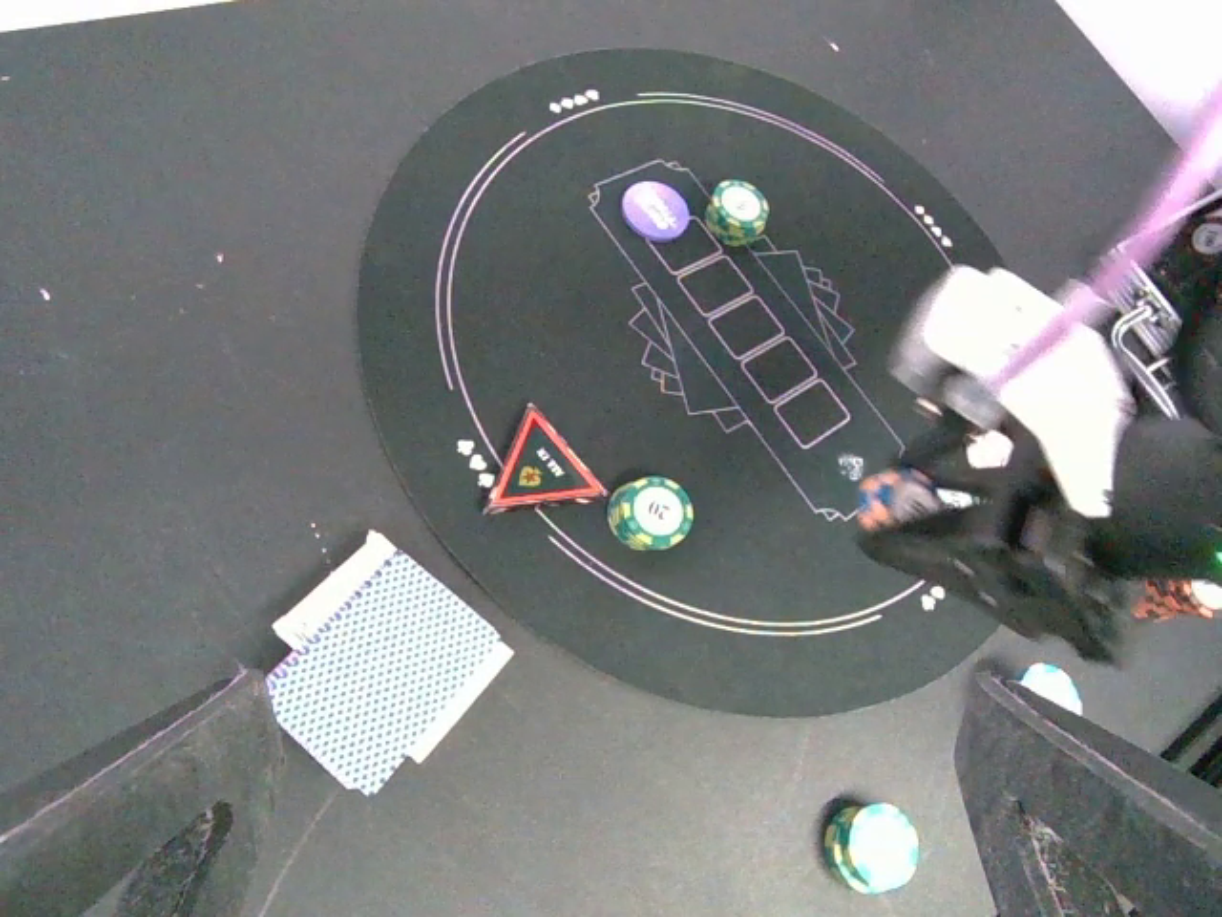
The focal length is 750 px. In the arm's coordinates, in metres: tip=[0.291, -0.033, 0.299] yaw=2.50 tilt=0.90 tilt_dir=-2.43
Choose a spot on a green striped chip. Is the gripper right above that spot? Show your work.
Green striped chip: at (652, 514)
Spot straight below the gripper: (460, 776)
Offset right in the picture ≈ 0.089 m
Offset up in the picture ≈ 0.134 m
Picture right, in the arm's axes = (cos(yaw), sin(yaw)) = (cos(2.50), sin(2.50)) = (-0.801, 0.598)
Picture up, in the arm's axes = (-sin(yaw), cos(yaw)) = (-0.598, -0.801)
Move = offset right * picture right + offset up * picture up = 0.089 * (-0.801, 0.598) + 0.134 * (-0.598, -0.801) = (-0.151, -0.054) m
Goal = tip + move = (0.291, -0.033) + (-0.151, -0.054) = (0.140, -0.087) m
Distance to move = sqrt((-0.151)^2 + (-0.054)^2) = 0.160 m
Lined up (within 0.02 m)? 0.160 >= 0.02, so no
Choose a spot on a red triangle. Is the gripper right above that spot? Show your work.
Red triangle: at (545, 472)
Spot straight below the gripper: (460, 776)
Offset right in the picture ≈ 0.030 m
Offset up in the picture ≈ 0.154 m
Picture right, in the arm's axes = (cos(yaw), sin(yaw)) = (cos(2.50), sin(2.50)) = (-0.801, 0.598)
Picture up, in the arm's axes = (-sin(yaw), cos(yaw)) = (-0.598, -0.801)
Move = offset right * picture right + offset up * picture up = 0.030 * (-0.801, 0.598) + 0.154 * (-0.598, -0.801) = (-0.116, -0.105) m
Goal = tip + move = (0.291, -0.033) + (-0.116, -0.105) = (0.175, -0.138) m
Distance to move = sqrt((-0.116)^2 + (-0.105)^2) = 0.156 m
Lined up (within 0.02 m)? 0.156 >= 0.02, so no
